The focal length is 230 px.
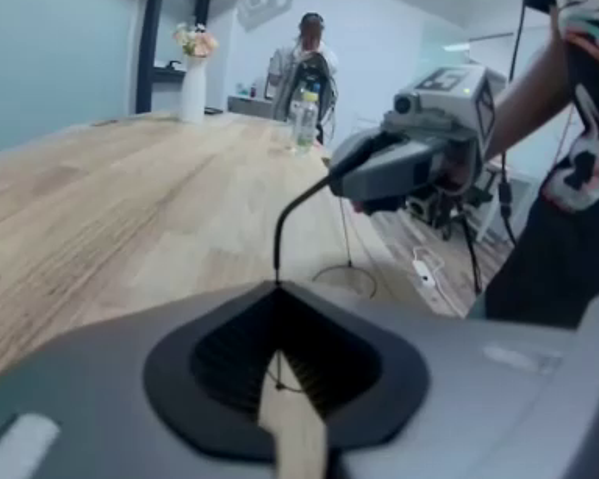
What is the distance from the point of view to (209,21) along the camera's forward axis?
150.1cm

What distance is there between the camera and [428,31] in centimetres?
248.4

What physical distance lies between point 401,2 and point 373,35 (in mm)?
744

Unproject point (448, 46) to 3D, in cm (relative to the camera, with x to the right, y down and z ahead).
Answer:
(249.8, -282.9, 259.6)

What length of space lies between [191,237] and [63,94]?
1.081 m

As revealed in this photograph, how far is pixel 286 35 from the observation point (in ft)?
8.069

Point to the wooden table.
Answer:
[52, 228]

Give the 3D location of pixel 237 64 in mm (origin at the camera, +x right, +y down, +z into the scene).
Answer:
(-853, -2446, 2636)

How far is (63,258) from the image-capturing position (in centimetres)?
16.0

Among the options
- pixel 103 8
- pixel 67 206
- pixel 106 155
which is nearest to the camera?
pixel 67 206

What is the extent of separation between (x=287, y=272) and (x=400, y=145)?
6.35 inches

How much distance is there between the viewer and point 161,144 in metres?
0.466

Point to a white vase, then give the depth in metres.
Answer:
[194,94], 0.662 metres

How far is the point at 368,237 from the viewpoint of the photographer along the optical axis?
343 mm

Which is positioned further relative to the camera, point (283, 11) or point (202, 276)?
point (283, 11)

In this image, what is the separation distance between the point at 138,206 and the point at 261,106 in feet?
8.898

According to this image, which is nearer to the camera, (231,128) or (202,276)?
(202,276)

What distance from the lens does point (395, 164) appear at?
0.543 feet

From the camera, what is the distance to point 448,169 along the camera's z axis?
0.197 meters
